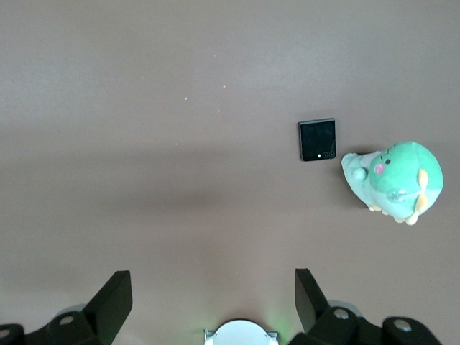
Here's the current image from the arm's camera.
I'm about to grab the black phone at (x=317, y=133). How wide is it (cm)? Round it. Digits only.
7
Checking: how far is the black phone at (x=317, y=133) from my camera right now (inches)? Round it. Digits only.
22
